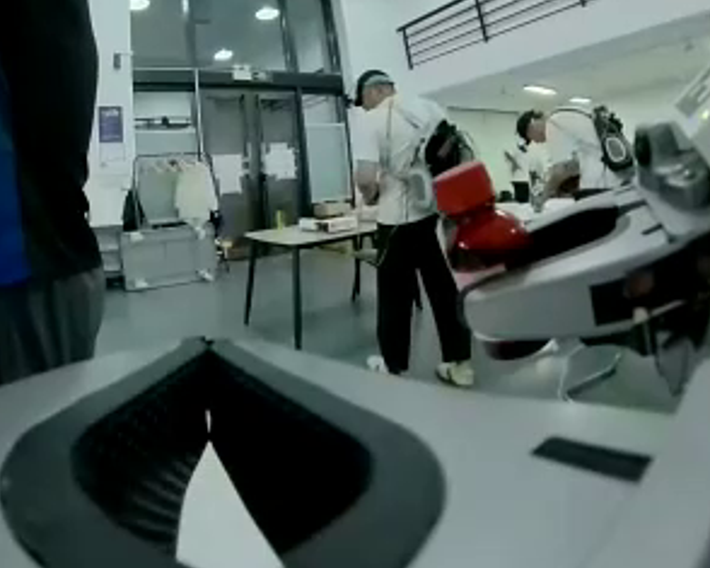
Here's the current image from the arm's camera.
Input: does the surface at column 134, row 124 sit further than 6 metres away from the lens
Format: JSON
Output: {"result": false}
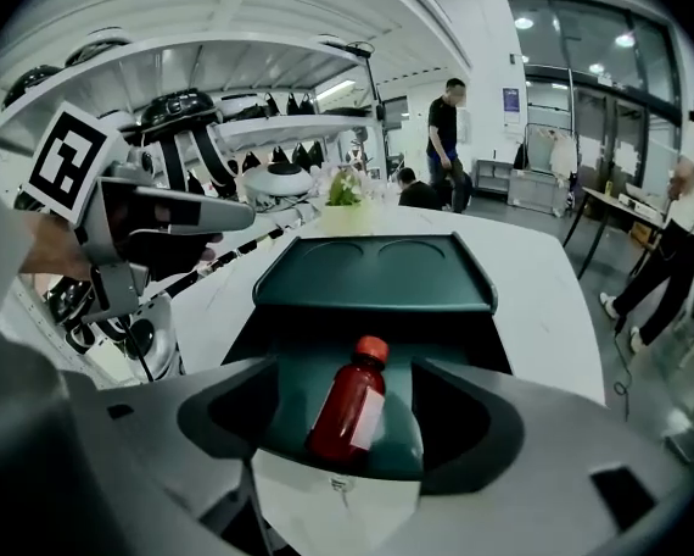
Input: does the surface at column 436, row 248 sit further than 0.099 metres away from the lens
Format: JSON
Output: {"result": true}
